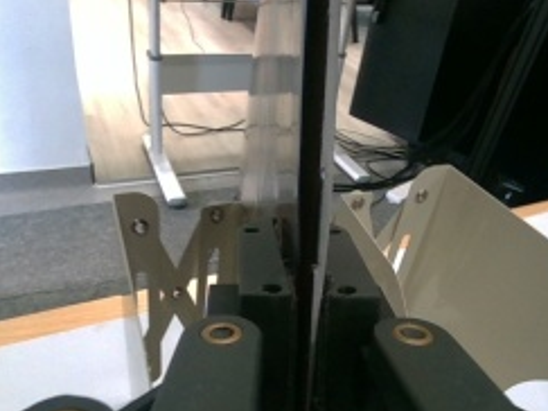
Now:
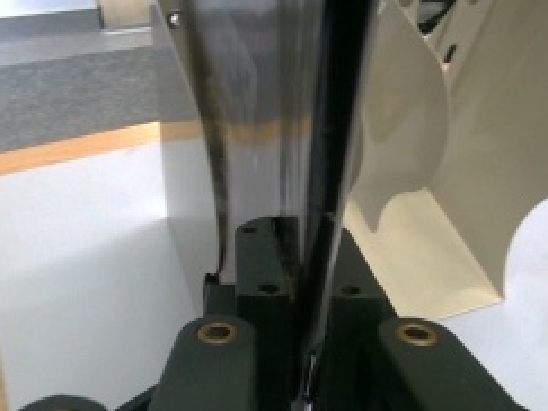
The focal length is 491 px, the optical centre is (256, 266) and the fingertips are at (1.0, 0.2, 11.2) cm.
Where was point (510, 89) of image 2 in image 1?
[464, 275]
